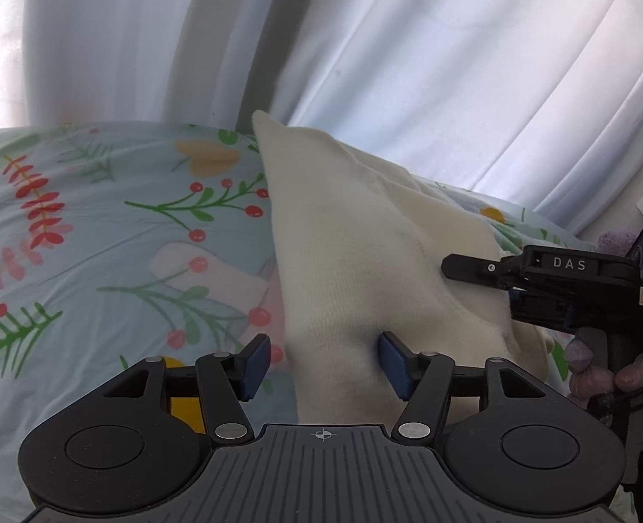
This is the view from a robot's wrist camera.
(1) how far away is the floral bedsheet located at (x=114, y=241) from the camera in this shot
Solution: 17.6 centimeters
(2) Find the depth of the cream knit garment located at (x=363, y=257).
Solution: 15.9 centimeters
